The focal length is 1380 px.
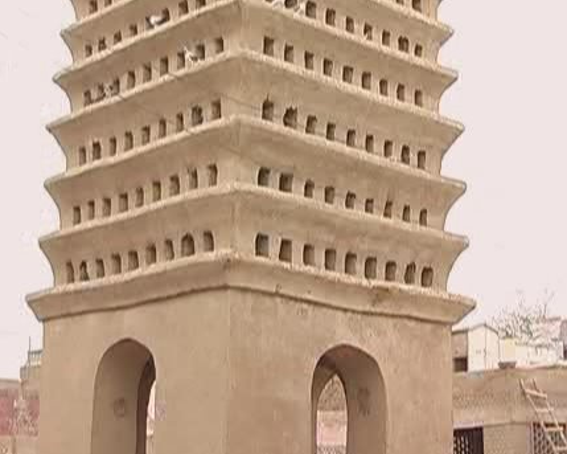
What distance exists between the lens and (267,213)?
17.5 metres

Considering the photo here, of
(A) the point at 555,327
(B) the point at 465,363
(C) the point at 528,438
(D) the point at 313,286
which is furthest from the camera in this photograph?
(A) the point at 555,327

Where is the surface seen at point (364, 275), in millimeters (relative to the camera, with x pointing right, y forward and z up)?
(1109, 19002, -672)

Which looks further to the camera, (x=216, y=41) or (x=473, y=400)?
(x=473, y=400)

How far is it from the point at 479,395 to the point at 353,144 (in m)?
8.75

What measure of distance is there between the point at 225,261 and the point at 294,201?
1.44m

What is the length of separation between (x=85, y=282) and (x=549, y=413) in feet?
33.3

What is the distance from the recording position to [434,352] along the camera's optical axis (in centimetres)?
1971

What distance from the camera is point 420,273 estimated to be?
65.2 feet

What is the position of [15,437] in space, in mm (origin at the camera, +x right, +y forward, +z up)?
(-6490, 33728, -5077)

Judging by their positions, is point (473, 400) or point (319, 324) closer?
point (319, 324)

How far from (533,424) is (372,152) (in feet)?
27.4

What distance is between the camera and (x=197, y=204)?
17.6 metres

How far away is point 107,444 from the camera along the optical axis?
19.3 metres

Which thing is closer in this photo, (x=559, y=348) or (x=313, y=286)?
(x=313, y=286)

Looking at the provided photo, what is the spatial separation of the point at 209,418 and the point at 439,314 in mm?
4462

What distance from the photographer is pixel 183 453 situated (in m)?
17.1

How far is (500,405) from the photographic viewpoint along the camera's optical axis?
25894 mm

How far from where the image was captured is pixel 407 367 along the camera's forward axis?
63.4 feet

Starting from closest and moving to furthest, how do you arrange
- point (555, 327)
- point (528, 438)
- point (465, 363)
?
1. point (528, 438)
2. point (465, 363)
3. point (555, 327)

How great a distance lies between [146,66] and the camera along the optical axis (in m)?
19.6

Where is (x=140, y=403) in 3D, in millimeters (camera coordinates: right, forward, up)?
(-2074, 20210, -2551)

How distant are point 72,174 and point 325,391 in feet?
50.9
